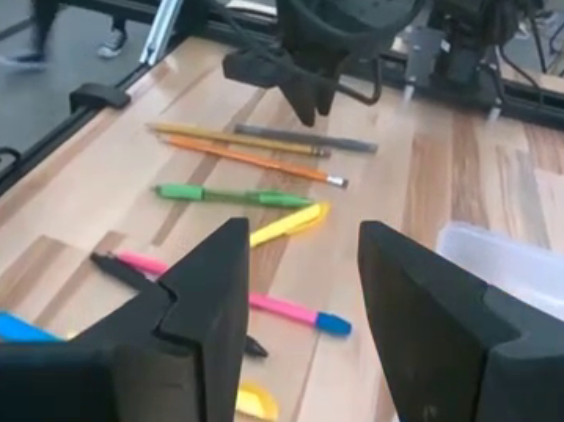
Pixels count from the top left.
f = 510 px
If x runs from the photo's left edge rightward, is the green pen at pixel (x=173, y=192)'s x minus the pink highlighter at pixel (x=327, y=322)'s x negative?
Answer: yes
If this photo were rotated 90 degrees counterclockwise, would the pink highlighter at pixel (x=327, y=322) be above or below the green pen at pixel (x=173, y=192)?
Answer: above
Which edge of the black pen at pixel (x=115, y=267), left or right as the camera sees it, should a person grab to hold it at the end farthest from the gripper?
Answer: left
